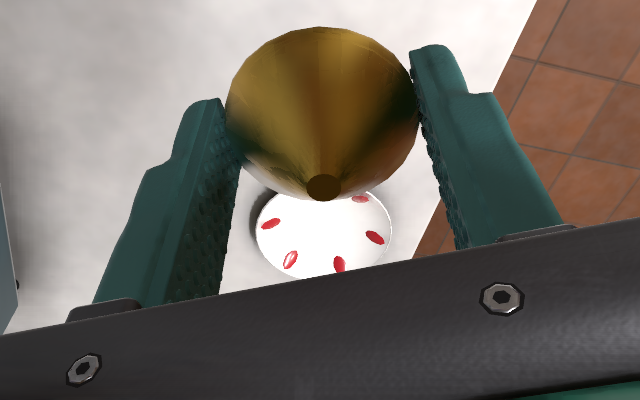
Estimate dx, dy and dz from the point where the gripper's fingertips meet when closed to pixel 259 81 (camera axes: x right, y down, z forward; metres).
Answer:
(-0.015, -0.002, -0.020)

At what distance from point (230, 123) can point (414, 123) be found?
4.8 centimetres

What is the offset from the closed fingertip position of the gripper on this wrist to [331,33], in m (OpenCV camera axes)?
(0.003, -0.013, -0.022)

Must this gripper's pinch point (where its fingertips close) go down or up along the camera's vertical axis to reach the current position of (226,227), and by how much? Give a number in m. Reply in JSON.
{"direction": "down", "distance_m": 0.033}

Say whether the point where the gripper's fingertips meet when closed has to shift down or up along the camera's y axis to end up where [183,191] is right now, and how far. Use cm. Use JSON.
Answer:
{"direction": "down", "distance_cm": 2.4}

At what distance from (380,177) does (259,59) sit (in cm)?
4.4

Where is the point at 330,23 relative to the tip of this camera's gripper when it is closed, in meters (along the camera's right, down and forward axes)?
(0.007, -0.086, 0.195)

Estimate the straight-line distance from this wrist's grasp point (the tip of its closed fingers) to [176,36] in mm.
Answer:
233

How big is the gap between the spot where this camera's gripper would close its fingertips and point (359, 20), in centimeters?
21.4

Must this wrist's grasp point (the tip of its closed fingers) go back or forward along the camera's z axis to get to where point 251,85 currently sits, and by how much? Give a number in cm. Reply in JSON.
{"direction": "back", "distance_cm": 1.8}

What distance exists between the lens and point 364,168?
12.9 centimetres

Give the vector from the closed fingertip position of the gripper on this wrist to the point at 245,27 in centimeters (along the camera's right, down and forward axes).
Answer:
(-4.8, -8.4, 19.6)

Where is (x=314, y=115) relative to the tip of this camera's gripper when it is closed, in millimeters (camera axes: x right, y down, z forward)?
(-1, 7, -26)

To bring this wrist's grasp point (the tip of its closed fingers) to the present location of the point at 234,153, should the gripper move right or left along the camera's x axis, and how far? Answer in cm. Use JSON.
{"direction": "left", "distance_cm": 2.4}

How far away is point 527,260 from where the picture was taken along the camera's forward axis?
62mm

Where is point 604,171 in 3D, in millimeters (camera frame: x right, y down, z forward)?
(781, -78, 1487)

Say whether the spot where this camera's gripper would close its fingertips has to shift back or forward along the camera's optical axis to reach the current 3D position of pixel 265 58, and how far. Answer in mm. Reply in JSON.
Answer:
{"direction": "back", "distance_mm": 20}

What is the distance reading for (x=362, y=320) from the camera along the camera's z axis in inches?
2.43

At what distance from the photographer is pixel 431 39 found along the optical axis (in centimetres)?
35.3

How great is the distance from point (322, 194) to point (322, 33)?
0.125ft
